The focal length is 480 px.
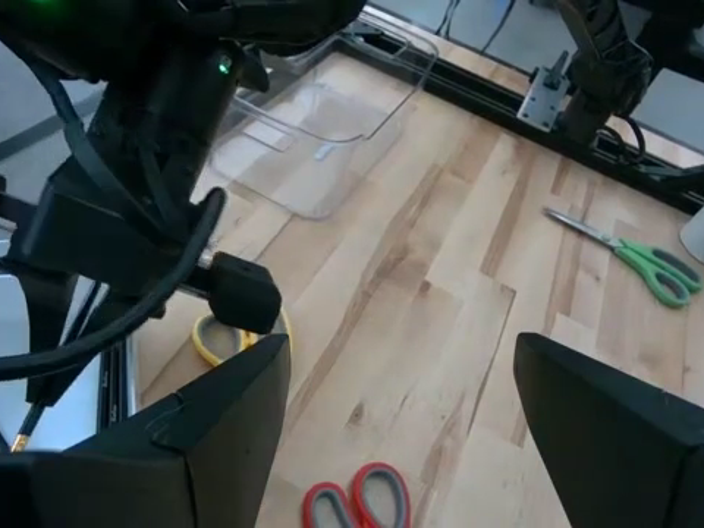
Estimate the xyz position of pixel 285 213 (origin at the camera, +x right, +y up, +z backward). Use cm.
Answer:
(-6.6, 5.1, -47.9)

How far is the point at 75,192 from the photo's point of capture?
0.649 feet

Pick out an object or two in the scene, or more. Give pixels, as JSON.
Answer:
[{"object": "clear container", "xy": [317, 123]}]

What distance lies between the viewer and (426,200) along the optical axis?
0.535 meters

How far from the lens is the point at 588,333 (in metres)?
0.456

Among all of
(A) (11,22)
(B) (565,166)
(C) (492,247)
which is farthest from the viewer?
(B) (565,166)

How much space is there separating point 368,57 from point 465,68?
0.156m

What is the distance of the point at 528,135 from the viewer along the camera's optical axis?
65.3 centimetres

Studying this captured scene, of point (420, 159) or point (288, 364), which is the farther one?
point (420, 159)

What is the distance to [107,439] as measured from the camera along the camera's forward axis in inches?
2.37

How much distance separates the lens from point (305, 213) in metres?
0.482

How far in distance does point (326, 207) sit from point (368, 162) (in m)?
0.100

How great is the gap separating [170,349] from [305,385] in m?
0.107

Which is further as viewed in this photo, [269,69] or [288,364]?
[269,69]

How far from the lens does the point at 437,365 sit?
40.2cm

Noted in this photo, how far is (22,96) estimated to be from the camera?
1.736 metres

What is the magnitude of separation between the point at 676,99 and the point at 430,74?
1933 mm

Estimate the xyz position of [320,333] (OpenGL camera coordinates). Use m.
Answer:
(-0.026, -0.059, -0.400)
